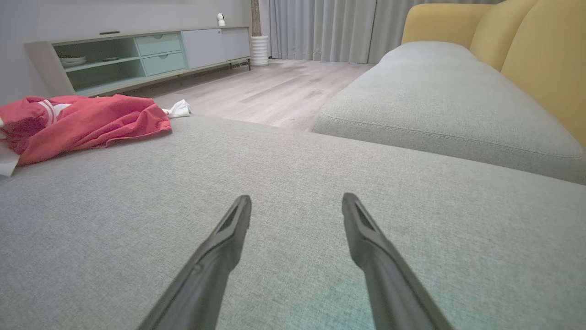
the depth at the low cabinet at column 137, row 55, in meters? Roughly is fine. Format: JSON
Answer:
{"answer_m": 1.76}
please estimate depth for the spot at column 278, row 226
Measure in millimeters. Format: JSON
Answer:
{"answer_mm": 177}
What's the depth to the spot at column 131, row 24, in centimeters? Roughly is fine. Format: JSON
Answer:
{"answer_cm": 194}
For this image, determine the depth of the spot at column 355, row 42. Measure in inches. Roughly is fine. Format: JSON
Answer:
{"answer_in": 129}
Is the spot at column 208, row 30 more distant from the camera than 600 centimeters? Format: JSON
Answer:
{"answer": false}
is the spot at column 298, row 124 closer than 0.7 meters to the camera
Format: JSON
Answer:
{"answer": false}
